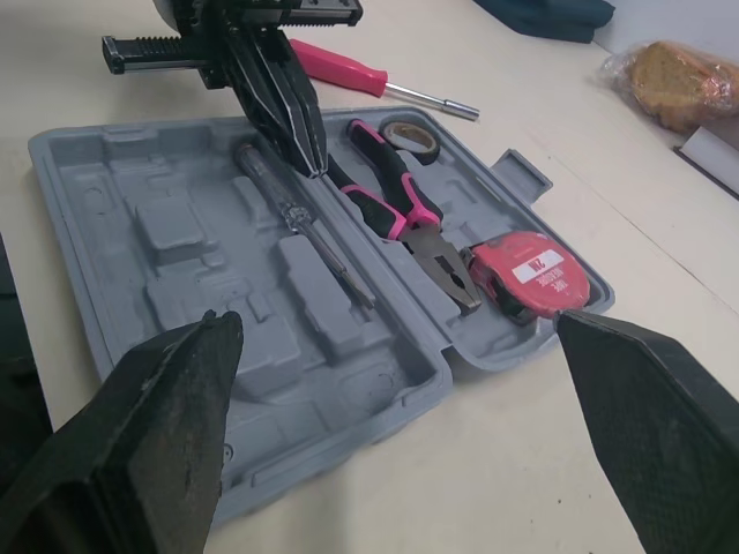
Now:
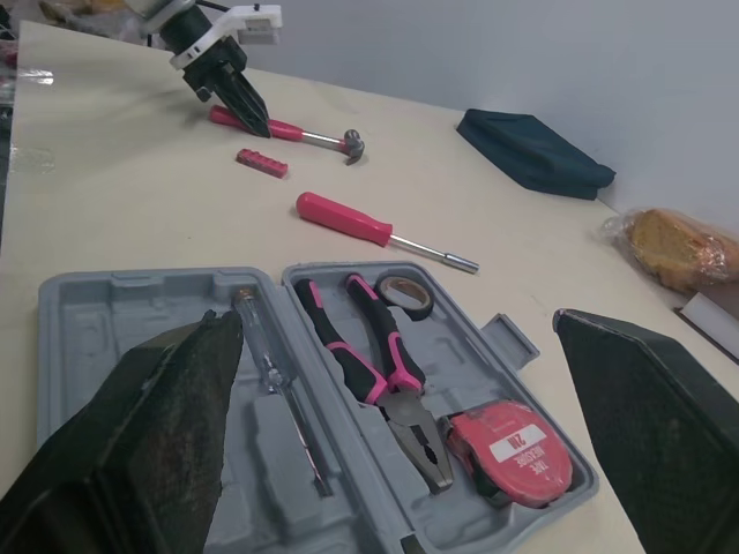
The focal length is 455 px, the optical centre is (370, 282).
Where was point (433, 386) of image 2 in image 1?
[449, 223]
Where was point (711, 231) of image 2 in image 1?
[718, 60]
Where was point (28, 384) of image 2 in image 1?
[45, 244]
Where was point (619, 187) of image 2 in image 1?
[617, 26]
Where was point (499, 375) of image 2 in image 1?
[512, 210]
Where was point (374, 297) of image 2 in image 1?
[381, 140]
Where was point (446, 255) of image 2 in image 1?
[445, 102]
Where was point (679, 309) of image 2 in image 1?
[678, 148]
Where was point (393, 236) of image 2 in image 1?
[388, 84]
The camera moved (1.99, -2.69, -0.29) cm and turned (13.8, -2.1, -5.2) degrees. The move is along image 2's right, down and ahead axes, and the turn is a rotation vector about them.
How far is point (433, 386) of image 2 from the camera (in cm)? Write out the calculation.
Same point in image 1: (449, 223)
Lens distortion: small
With the camera's turn undone = (449, 223) rotated by (-13.8, 2.1, 5.2) degrees = (466, 341)
Shift in y = 341 − 386 = -45 px
Pixels from centre = 341 − 282 = 59 px
Depth = (focal length × move down − pixels from centre × move ahead) ÷ shift = (455 × (-2.69) − 59 × (-0.29)) ÷ (-45) = (-1223.95 − (-17.11)) ÷ (-45) = -1206.84 ÷ (-45) = 26.8 cm
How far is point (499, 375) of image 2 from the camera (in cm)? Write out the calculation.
Same point in image 1: (512, 210)
Lens distortion: small
With the camera's turn undone = (512, 210) rotated by (-13.8, 2.1, 5.2) degrees = (531, 334)
Shift in y = 334 − 375 = -41 px
Pixels from centre = 334 − 282 = 52 px
Depth = (focal length × move down − pixels from centre × move ahead) ÷ shift = (455 × (-2.69) − 52 × (-0.29)) ÷ (-41) = (-1223.95 − (-15.08)) ÷ (-41) = -1208.87 ÷ (-41) = 29.5 cm
